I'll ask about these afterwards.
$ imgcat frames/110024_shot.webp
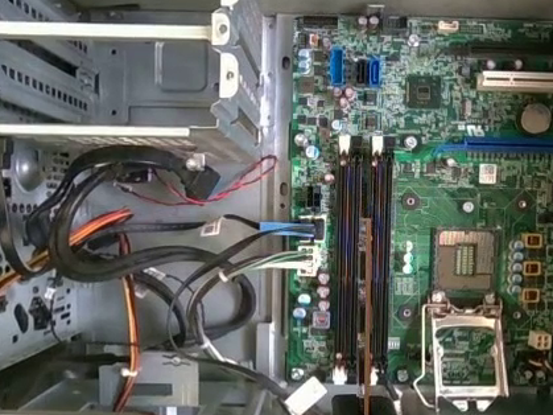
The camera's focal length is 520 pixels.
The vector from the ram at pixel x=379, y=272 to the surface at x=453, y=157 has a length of 90 mm.
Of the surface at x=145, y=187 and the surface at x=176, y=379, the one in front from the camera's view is the surface at x=176, y=379.
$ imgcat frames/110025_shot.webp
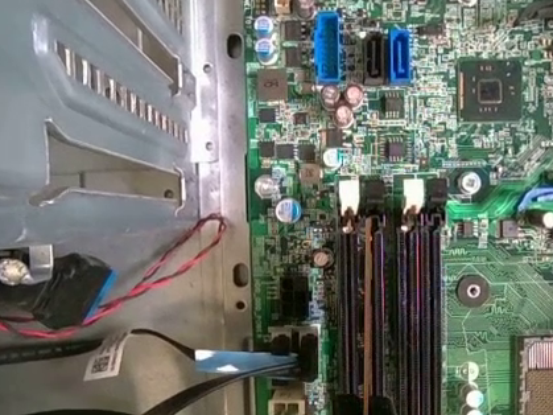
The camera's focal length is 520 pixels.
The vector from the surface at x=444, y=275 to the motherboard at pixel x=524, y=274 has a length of 30 mm.
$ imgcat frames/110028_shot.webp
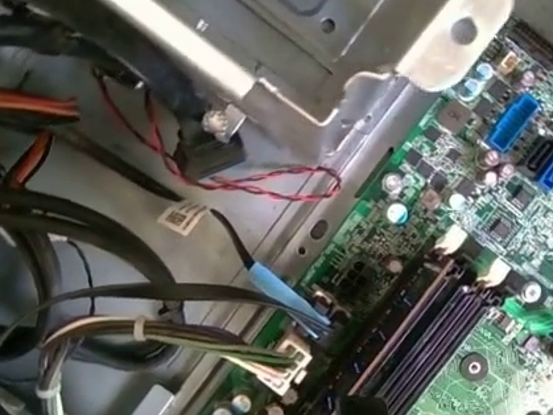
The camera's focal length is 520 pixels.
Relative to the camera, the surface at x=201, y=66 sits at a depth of 76 mm.
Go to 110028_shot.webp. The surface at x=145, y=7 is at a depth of 76 mm.
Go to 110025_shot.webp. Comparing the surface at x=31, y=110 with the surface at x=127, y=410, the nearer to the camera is the surface at x=31, y=110.
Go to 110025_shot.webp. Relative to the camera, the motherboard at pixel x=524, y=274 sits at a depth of 180 mm.
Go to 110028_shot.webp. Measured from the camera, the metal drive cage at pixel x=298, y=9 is 221 mm away.
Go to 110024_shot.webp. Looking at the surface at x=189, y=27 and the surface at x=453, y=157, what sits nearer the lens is the surface at x=189, y=27.
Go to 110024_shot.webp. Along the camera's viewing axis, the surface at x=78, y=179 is 323 mm out.
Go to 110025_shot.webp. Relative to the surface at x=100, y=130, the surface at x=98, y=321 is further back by 91 mm.
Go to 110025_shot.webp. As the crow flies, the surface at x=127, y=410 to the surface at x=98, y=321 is 35 mm.
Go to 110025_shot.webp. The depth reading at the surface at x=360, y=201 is 171 mm.
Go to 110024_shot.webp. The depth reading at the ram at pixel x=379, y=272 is 336 mm.
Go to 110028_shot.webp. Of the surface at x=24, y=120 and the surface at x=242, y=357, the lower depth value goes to the surface at x=242, y=357.
